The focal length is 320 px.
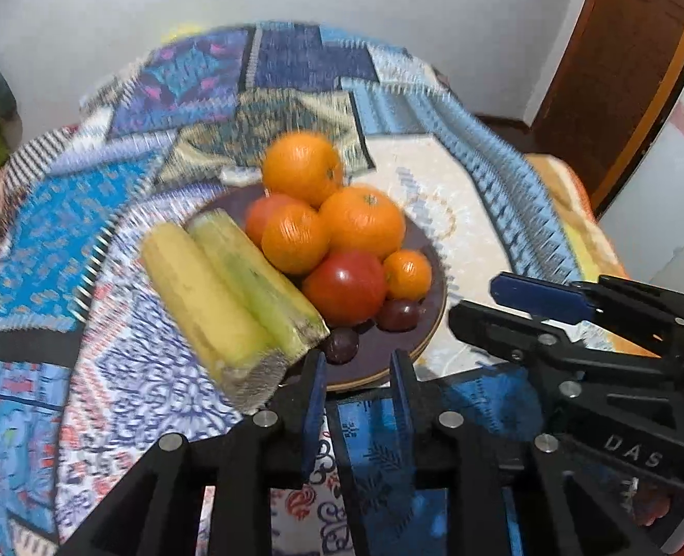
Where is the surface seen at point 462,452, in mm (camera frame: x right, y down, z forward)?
(28, 42, 63)

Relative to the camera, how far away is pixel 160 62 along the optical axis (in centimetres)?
36.9

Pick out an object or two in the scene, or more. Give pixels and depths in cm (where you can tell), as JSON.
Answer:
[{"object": "patterned blue patchwork cloth", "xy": [100, 266], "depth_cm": 19.4}, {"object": "dark brown plate", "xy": [428, 331], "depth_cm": 18.4}, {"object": "brown door", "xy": [612, 47]}, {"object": "red tomato", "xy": [345, 287], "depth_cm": 16.9}]

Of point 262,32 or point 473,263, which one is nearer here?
point 473,263

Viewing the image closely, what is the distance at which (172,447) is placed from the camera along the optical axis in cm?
6.4

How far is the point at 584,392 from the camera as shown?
6.5 centimetres

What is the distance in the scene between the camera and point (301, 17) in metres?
0.979

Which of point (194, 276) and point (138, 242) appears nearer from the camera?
point (194, 276)

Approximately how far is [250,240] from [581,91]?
7.195 ft

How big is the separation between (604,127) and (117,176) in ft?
7.108

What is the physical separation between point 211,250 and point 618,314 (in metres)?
0.217

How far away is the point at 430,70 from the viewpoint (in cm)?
53.8

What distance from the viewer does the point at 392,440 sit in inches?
6.01

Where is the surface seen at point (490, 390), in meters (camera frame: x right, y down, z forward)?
(0.094, 0.072, 0.178)

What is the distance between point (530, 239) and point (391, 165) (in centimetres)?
15.9

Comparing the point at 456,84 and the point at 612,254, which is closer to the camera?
the point at 612,254

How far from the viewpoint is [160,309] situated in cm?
18.9

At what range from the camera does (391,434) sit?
0.509 feet
